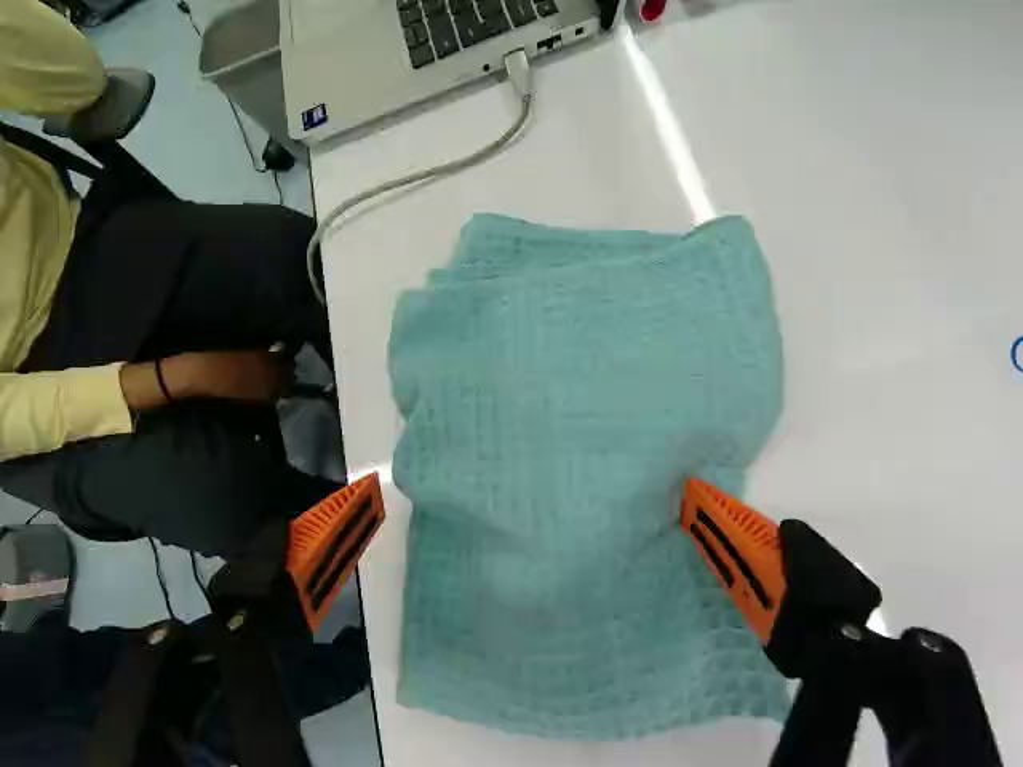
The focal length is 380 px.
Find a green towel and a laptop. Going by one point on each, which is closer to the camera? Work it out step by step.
Green towel: at (576, 400), depth ≈ 17.4 cm
Laptop: at (354, 63), depth ≈ 26.7 cm
Compare the depths: 17.4 < 26.7
Closer to the camera: green towel
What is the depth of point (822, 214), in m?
0.198
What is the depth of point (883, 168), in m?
0.198
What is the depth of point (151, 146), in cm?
153.7
